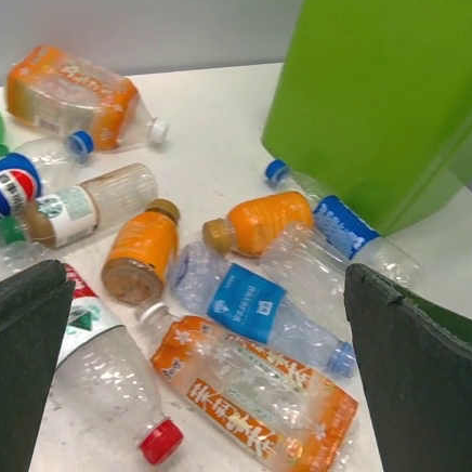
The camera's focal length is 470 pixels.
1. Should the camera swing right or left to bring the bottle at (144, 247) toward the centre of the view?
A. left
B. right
A.
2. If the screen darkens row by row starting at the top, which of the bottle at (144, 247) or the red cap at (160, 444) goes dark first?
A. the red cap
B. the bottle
B.
